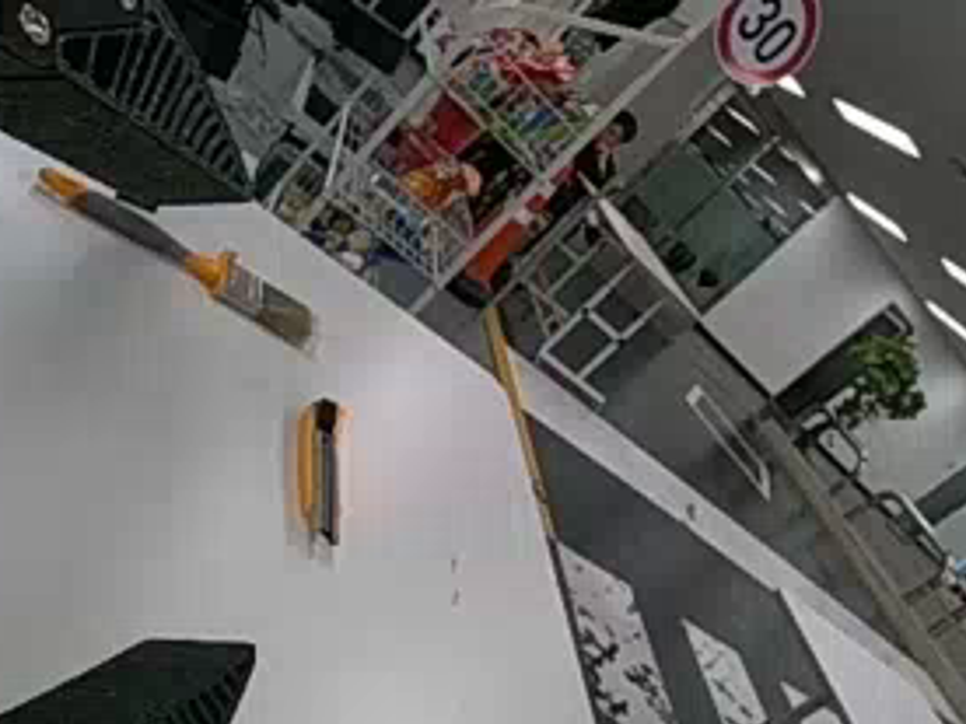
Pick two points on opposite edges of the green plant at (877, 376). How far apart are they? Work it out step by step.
Physical span: about 72.1 cm
Edges: (872, 336), (882, 412)
Span in pixels = sqrt((882 - 872)^2 + (412 - 336)^2) = 77 px
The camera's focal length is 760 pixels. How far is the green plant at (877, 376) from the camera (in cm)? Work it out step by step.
Distance = focal length * physical span / span in pixels = 760 * 72.1 / 77 = 711.6 cm
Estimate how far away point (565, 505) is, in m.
2.860
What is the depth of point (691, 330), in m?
7.187
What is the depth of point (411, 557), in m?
0.572
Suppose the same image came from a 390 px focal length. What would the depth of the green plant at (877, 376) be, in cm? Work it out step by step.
Distance = focal length * physical span / span in pixels = 390 * 72.1 / 77 = 365.2 cm
